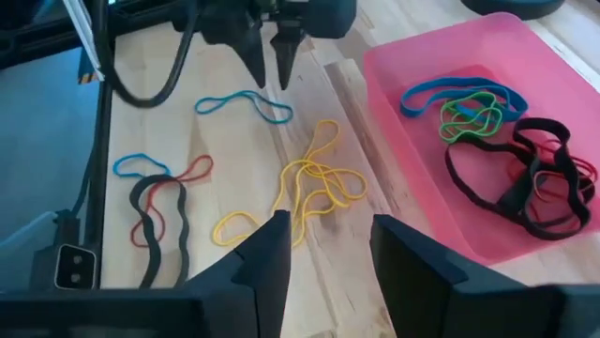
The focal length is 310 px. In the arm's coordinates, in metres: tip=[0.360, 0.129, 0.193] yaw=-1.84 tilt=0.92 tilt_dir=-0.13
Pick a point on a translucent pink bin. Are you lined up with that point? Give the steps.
Translucent pink bin: at (488, 47)
Where the gripper would land if lowered straight down: (357, 301)
Error right in the image: about 0.193 m
Error up in the image: about 0.294 m
Image right, in the arm's axes = (cos(yaw), sin(yaw)) = (cos(-1.84), sin(-1.84)) = (-0.266, -0.964)
Image up, in the arm's axes = (-sin(yaw), cos(yaw)) = (0.964, -0.266)
Move = error right * image right + error up * image up = 0.193 * (-0.266, -0.964) + 0.294 * (0.964, -0.266) = (0.232, -0.264) m
New position = tip + move = (0.360, 0.129) + (0.232, -0.264) = (0.592, -0.135) m
Distance to move = sqrt(0.232^2 + (-0.264)^2) = 0.351 m
Lined up (within 0.02 m)? 0.351 >= 0.02, so no
